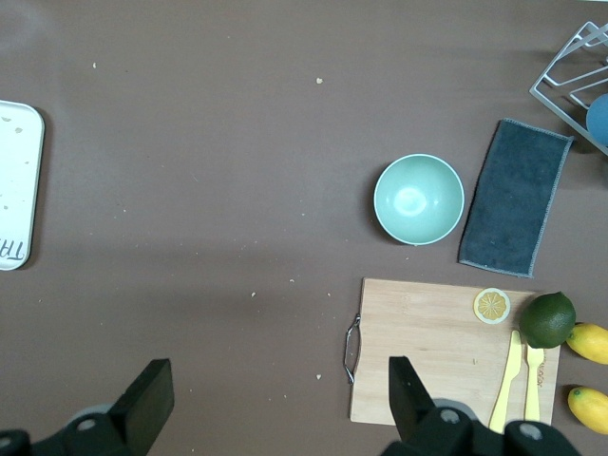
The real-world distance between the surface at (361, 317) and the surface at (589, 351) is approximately 35.3 cm.
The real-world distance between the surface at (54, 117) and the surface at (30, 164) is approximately 8.4 cm.
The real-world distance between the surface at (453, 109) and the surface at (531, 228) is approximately 22.6 cm.
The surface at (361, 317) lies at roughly 58.0 cm from the camera.
